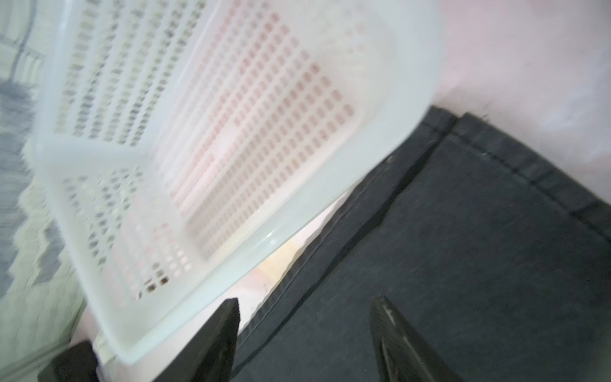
> I'd like the distance from the camera to the point at (x=143, y=279).
~251mm.
> Tell me how far into the scene the point at (x=240, y=268) sits, measured from the camera.
~147mm.
> camera to the point at (x=183, y=196) distance pls
~297mm.
> What's the depth to the point at (x=333, y=278)?
~200mm.
> How far away from the viewer does the point at (x=158, y=30) sit?
~230mm.
> Find the distance between the point at (x=50, y=230) and the camera.
~350mm.
